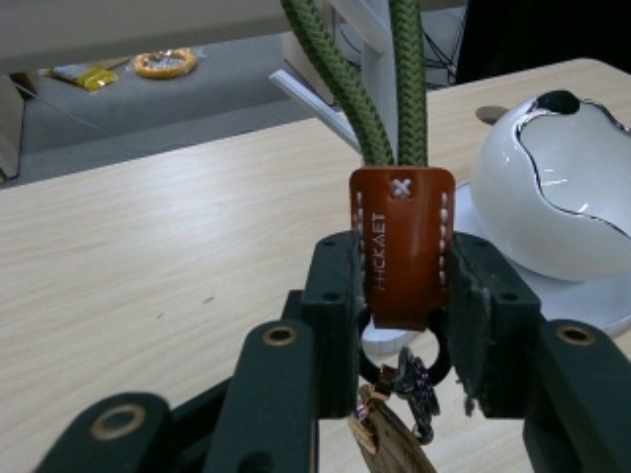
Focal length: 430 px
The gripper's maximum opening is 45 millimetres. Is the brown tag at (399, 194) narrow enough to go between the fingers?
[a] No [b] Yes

[b]

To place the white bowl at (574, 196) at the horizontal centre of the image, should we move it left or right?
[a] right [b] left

[b]

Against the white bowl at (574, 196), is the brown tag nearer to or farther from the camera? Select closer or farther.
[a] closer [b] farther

[a]

